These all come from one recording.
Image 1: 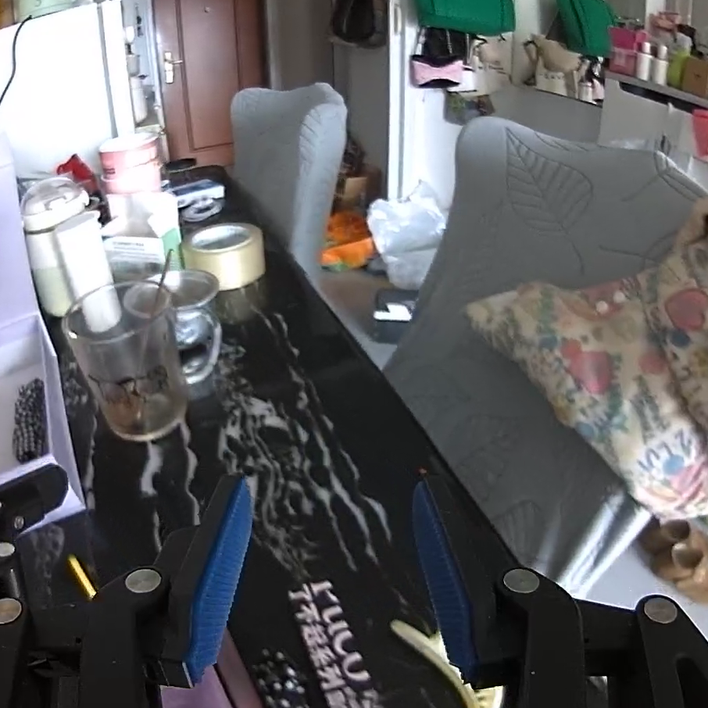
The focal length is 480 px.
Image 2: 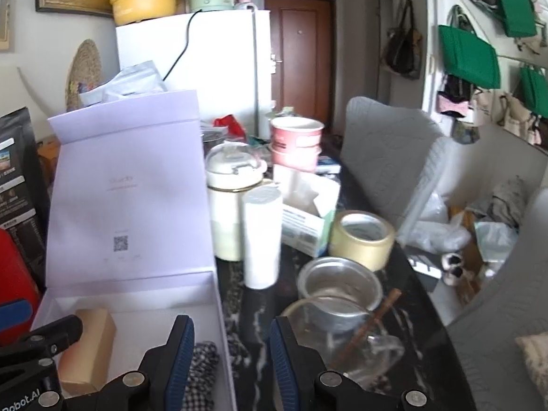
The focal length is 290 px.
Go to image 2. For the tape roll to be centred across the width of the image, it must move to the left.
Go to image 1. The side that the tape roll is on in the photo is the left.
